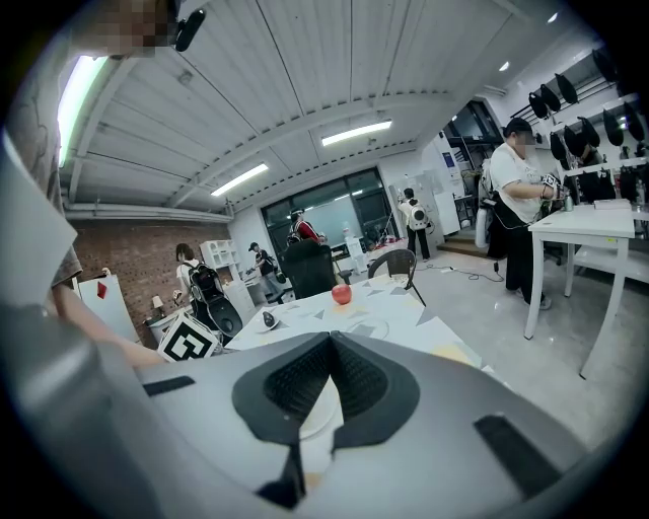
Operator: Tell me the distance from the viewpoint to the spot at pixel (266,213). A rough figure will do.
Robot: Approximately 4.1 m
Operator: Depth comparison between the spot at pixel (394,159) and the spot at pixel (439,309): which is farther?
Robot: The spot at pixel (394,159)
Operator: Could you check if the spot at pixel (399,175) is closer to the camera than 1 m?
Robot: No
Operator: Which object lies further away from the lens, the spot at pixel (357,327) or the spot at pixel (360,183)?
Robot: The spot at pixel (360,183)
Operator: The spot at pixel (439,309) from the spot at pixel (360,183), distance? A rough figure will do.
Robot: Approximately 3.6 m
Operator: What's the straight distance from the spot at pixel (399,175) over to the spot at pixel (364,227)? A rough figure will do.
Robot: Approximately 1.7 m
